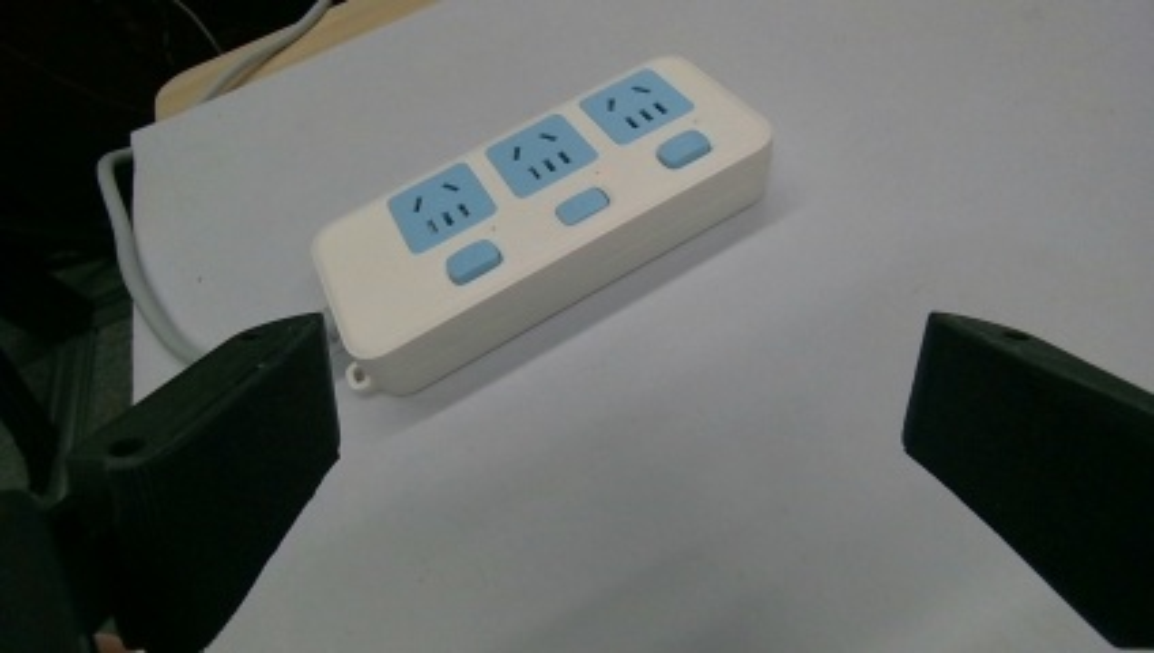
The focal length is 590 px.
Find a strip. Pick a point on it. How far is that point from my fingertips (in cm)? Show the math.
Where the fingertips would meet: at (630, 337), depth ≈ 11.2 cm
Strip: at (545, 221), depth ≈ 20.2 cm
Forward = object depth - fingertip depth = 20.2 - 11.2 = 9.0 cm
Right of the fingertips ≈ -2.1 cm
Down from the fingertips ≈ -3.8 cm
Straight-line distance = √(forward² + right² + down²) = √(9.0² + (-2.1)² + (-3.8)²) = 10.0 cm
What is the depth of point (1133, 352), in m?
0.17
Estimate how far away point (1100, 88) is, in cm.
22.7
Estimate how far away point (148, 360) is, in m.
0.24
